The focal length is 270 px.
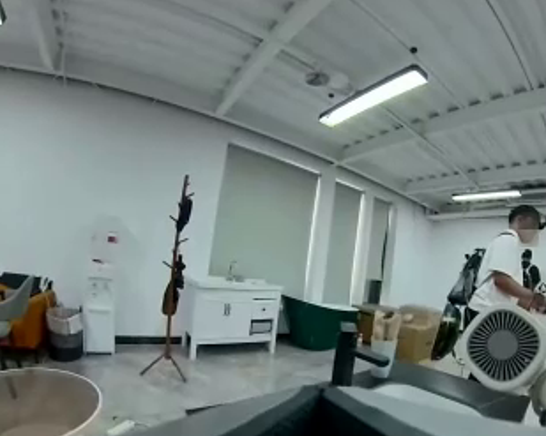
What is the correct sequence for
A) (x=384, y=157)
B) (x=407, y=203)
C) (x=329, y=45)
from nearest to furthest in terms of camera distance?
(x=329, y=45)
(x=384, y=157)
(x=407, y=203)

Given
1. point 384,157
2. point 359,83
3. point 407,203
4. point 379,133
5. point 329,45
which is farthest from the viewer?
point 407,203

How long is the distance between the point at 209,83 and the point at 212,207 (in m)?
1.39

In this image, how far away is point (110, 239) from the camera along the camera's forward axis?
240.8 centimetres

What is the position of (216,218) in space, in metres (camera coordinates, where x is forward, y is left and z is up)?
(3.261, 0.682, 0.006)

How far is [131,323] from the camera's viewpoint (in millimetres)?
2618

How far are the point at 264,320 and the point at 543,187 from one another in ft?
15.93

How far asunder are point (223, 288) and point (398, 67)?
2662 mm

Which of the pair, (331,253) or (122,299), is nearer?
(122,299)

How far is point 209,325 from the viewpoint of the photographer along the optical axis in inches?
100.58

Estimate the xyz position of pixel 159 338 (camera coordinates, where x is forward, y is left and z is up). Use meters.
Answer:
(2.743, 1.303, -1.294)

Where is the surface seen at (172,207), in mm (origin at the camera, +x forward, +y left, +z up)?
(2991, 1125, 133)

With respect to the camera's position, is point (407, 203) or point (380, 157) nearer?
point (380, 157)

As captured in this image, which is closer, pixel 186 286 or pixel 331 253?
pixel 186 286

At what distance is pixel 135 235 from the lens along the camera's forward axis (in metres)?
2.75

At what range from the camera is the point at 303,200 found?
13.085ft

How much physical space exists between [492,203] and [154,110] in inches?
208.49

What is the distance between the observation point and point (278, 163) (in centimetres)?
380.2

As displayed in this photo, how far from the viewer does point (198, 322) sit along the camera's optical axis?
2.50 m

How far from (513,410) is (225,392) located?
6.442 feet

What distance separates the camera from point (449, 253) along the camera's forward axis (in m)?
4.42

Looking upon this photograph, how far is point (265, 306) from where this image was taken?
9.488 ft

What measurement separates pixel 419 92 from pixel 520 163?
225.3 cm
